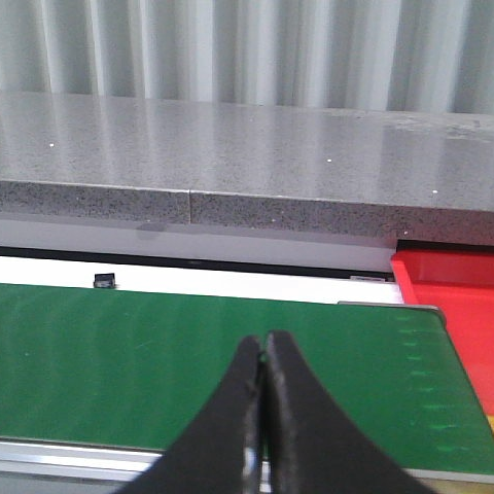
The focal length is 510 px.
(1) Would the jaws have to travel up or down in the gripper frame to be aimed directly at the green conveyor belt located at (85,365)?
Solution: Down.
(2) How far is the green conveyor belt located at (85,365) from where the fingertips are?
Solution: 22.8 cm.
